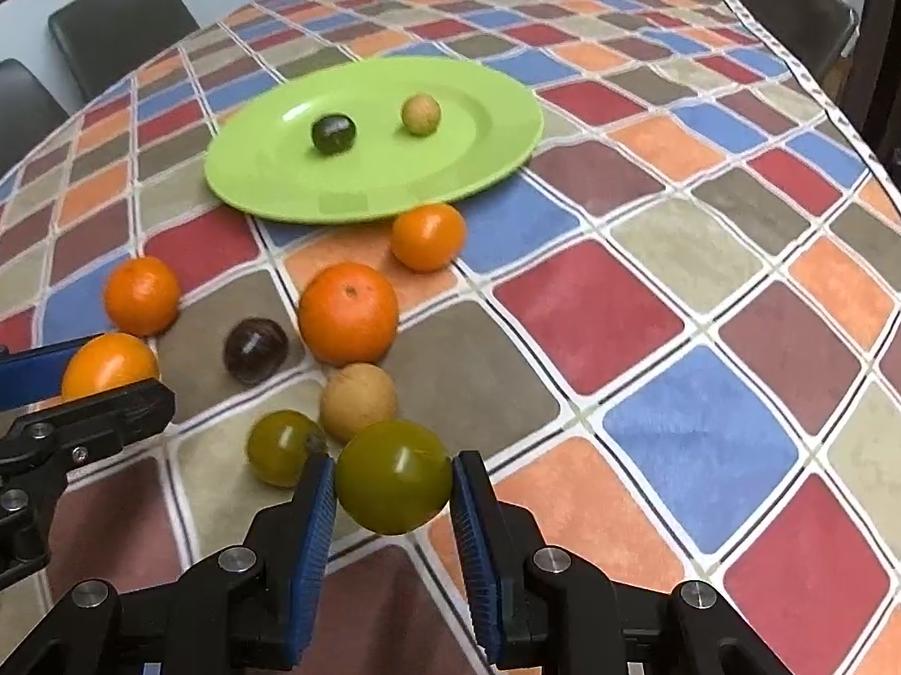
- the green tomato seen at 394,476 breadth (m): 0.03
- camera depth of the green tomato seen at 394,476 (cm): 11
